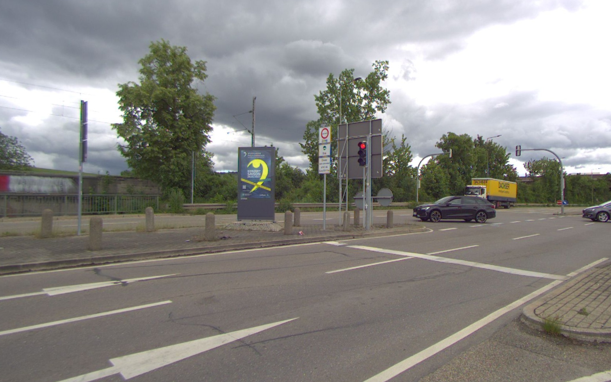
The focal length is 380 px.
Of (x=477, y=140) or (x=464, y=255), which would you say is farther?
(x=477, y=140)

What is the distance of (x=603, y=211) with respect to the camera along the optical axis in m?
24.8

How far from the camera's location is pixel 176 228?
12.8 meters

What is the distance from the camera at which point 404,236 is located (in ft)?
41.3

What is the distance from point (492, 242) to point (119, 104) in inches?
845

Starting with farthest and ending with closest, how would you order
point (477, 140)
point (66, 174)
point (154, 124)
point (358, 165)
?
point (477, 140) > point (66, 174) > point (154, 124) > point (358, 165)

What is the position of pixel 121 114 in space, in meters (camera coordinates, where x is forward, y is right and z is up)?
(23.39, -10.79, 4.34)

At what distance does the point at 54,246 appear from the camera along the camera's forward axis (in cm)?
879

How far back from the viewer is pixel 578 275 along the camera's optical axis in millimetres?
6235

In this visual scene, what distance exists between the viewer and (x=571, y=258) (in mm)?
8895

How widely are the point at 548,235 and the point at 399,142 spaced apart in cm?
3363

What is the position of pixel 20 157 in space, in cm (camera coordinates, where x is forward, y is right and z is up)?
(4379, -3086, 344)

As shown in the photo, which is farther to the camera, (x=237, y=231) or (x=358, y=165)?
(x=358, y=165)

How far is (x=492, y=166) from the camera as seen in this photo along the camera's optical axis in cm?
6353

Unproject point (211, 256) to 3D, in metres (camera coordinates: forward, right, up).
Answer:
(8.57, -2.05, -1.38)

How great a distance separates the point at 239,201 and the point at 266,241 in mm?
4199

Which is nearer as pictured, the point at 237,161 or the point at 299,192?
the point at 237,161

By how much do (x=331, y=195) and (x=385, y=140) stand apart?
1069 cm

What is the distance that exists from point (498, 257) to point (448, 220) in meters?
11.6

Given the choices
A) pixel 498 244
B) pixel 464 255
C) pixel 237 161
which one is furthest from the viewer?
pixel 237 161

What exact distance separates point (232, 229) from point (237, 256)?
408 centimetres

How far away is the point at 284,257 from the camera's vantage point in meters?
8.65

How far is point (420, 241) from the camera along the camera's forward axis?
11.3m
